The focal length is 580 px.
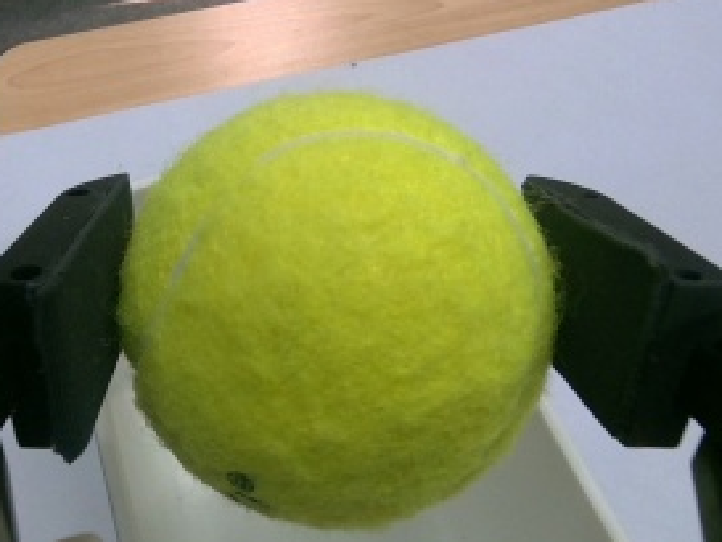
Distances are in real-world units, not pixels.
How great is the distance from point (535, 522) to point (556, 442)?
0.030m

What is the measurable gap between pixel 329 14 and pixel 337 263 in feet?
1.194

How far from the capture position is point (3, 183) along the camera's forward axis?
261 millimetres

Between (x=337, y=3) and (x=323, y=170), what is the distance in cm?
36.7

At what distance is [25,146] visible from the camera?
0.273m

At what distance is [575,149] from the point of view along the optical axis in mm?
306

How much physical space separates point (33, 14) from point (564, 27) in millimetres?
1390

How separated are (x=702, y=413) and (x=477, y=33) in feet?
1.139

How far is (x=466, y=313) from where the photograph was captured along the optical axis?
2.38 inches

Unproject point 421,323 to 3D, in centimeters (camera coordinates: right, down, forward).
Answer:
(0.6, 0.5, 5.8)

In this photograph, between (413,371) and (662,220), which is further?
(662,220)

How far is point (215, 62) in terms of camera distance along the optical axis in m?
0.345

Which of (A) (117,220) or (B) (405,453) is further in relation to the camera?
(A) (117,220)

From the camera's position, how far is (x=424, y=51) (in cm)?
33.6

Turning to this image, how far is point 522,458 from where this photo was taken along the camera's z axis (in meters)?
0.147

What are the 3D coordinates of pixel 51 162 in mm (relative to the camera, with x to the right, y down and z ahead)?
(-155, -55, 270)

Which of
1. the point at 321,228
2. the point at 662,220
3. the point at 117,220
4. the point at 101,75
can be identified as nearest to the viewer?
the point at 321,228

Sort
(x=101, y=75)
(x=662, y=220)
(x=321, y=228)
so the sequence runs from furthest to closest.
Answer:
(x=101, y=75)
(x=662, y=220)
(x=321, y=228)

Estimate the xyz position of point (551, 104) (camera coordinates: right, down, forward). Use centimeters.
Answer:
(10.1, -9.0, 32.2)

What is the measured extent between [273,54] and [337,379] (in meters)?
0.335

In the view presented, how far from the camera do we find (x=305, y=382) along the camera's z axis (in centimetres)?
5.7

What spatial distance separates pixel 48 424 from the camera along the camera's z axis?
2.92 inches

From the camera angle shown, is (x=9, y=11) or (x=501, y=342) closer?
(x=501, y=342)
